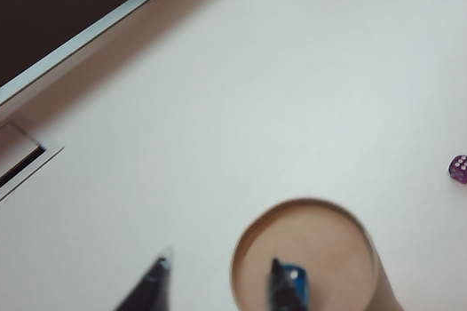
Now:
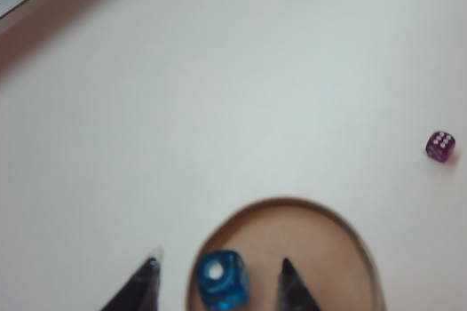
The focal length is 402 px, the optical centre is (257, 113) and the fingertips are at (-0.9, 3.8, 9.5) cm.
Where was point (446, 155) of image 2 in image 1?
[466, 176]
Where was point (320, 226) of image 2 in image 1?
[336, 221]
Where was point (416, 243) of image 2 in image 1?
[433, 253]
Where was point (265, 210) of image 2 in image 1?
[290, 209]
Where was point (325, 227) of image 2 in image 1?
[339, 222]
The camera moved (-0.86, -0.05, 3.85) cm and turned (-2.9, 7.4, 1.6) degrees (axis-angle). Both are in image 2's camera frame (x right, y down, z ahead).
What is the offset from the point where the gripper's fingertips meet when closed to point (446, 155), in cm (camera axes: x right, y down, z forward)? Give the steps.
Same point in image 1: (466, 176)
Lens distortion: small
Without the rotation = (466, 176) rotated by (2.9, -7.4, -1.6) degrees = (404, 148)
Shift in x = 404 - 446 = -42 px
Pixels from centre = 404 - 257 = 147 px
Depth = (focal length * move right - pixels from centre * move ahead) / shift = (402 * (-0.86) - 147 * 3.85) / (-42) = (-345.72 - 565.95) / (-42) = -911.67 / (-42) = 21.7 cm
Right of the camera = (x - centre x) * depth / focal length = (446 - 257) * 21.7 / 402 = 10.2 cm
Down from the camera = (y - centre y) * depth / focal length = (155 - 113) * 21.7 / 402 = 2.3 cm
From the fingertips = (right, down, depth) - fingertips = (10.2, 2.3, 21.7) - (-0.9, 3.8, 9.5) = (11.1, -1.5, 12.2) cm
Between the fingers? no
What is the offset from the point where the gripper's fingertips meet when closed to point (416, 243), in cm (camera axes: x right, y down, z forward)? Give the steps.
Same point in image 1: (433, 253)
Lens distortion: small
Without the rotation = (433, 253) rotated by (2.9, -7.4, -1.6) degrees = (375, 221)
Shift in x = 375 - 416 = -41 px
Pixels from centre = 375 - 257 = 118 px
Depth = (focal length * move right - pixels from centre * move ahead) / shift = (402 * (-0.86) - 118 * 3.85) / (-41) = (-345.72 - 454.3) / (-41) = -800.02 / (-41) = 19.5 cm
Right of the camera = (x - centre x) * depth / focal length = (416 - 257) * 19.5 / 402 = 7.7 cm
Down from the camera = (y - centre y) * depth / focal length = (243 - 113) * 19.5 / 402 = 6.3 cm
From the fingertips = (right, down, depth) - fingertips = (7.7, 6.3, 19.5) - (-0.9, 3.8, 9.5) = (8.6, 2.5, 10.0) cm
Between the fingers? no
